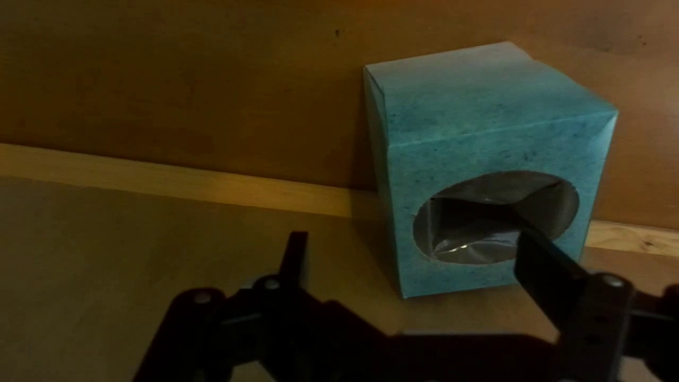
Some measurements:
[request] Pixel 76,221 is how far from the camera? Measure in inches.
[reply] approximately 10.2 inches
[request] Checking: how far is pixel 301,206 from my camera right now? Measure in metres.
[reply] approximately 0.323 metres
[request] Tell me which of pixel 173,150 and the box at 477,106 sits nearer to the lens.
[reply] the box at 477,106
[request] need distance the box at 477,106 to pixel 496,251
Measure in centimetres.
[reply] approximately 8.8 centimetres
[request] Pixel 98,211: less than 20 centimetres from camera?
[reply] no
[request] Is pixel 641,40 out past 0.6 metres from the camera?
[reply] no
